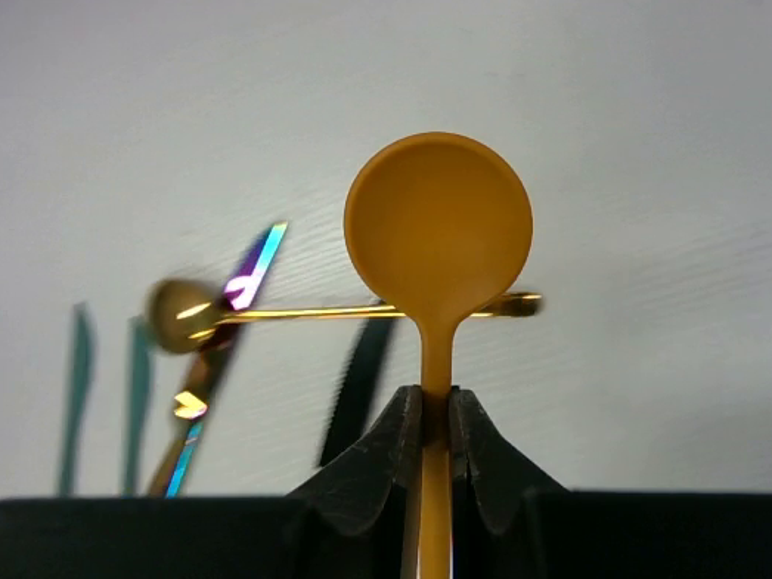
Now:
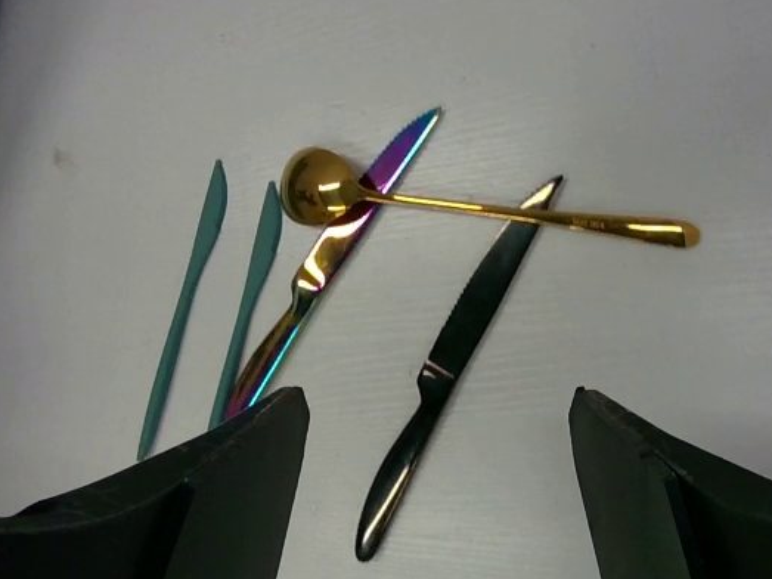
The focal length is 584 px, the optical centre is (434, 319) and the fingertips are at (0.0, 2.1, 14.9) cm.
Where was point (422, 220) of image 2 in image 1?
[286, 330]
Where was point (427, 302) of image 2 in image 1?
[307, 408]
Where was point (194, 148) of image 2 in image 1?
[47, 304]
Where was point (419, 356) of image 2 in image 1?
[311, 463]
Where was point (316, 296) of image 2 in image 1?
[198, 421]
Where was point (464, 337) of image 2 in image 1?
[348, 434]
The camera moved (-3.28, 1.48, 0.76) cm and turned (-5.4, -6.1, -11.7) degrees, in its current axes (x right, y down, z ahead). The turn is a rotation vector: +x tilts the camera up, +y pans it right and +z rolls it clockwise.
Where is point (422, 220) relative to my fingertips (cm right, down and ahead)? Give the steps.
Match in image 1: (286, 330)
Lens distortion: small
Corrected for the turn = (286, 330) rotated by (5.4, 6.1, 11.7) degrees = (356, 252)
Disparity in x = 356 - 422 = -66 px
Pixels from centre = 356 - 434 = -78 px
Depth = (focal length · move right - pixels from centre · move ahead) / disparity = (584 · (-3.28) - (-78) · 0.76) / (-66) = (-1915.52 - (-59.28)) / (-66) = -1856.24 / (-66) = 28.1 cm
Right of the camera = (x - centre x) · depth / focal length = (422 - 434) · 28.1 / 584 = -0.6 cm
Down from the camera = (y - centre y) · depth / focal length = (220 - 319) · 28.1 / 584 = -4.8 cm
Offset = (right, down, depth) - fingertips = (-0.6, -4.8, 28.1) - (0.0, 2.1, 14.9) = (-0.6, -6.9, 13.2) cm
Between the fingers? no
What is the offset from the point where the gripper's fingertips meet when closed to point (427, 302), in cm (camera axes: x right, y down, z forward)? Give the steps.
Match in image 1: (307, 408)
Lens distortion: small
Corrected for the turn = (307, 408) rotated by (5.4, 6.1, 11.7) degrees = (362, 331)
Disparity in x = 362 - 427 = -65 px
Pixels from centre = 362 - 434 = -72 px
Depth = (focal length · move right - pixels from centre · move ahead) / disparity = (584 · (-3.28) - (-72) · 0.76) / (-65) = (-1915.52 - (-54.72)) / (-65) = -1860.8 / (-65) = 28.6 cm
Right of the camera = (x - centre x) · depth / focal length = (427 - 434) · 28.6 / 584 = -0.3 cm
Down from the camera = (y - centre y) · depth / focal length = (302 - 319) · 28.6 / 584 = -0.8 cm
Offset = (right, down, depth) - fingertips = (-0.3, -0.8, 28.6) - (0.0, 2.1, 14.9) = (-0.3, -2.9, 13.7) cm
Between the fingers? no
